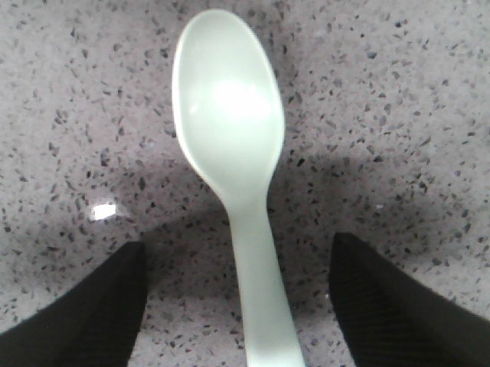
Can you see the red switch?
nope
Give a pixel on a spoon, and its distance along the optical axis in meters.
(230, 138), 0.117 m
